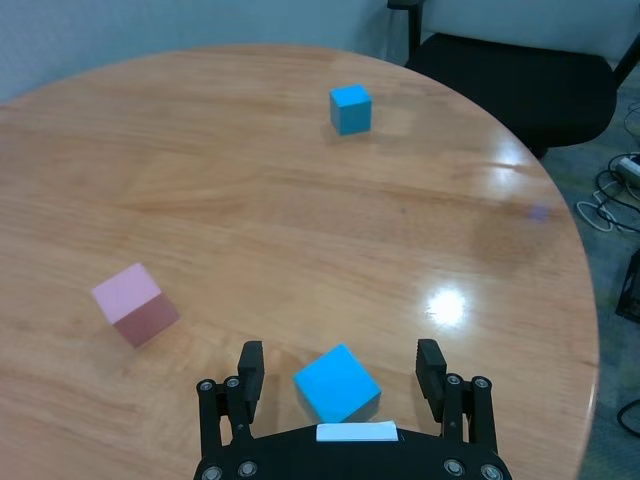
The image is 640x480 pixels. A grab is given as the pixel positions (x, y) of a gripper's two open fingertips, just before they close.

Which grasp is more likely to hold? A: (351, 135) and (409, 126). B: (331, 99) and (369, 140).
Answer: B

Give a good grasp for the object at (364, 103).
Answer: [[321, 123], [377, 113]]

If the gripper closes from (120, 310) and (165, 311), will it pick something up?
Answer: No

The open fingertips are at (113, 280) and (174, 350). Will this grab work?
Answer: Yes

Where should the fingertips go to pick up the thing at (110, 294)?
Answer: [[101, 340], [179, 287]]

